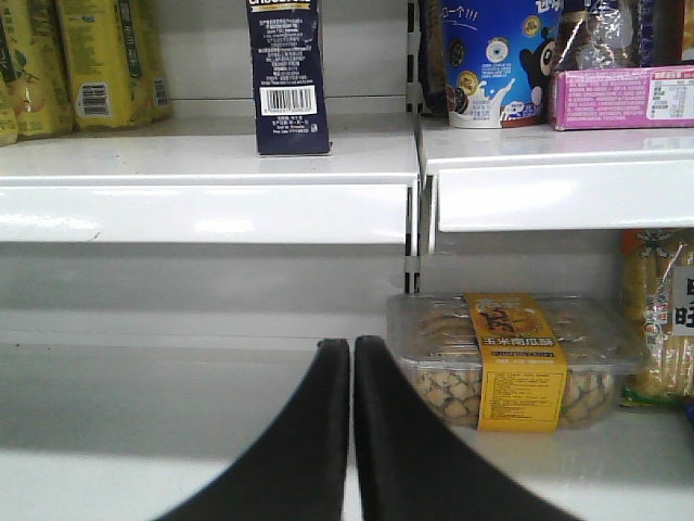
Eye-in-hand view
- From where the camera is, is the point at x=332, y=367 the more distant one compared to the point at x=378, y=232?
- no
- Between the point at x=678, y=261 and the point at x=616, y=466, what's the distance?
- Roughly 211 millimetres.
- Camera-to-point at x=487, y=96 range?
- Roughly 367 millimetres from the viewpoint.
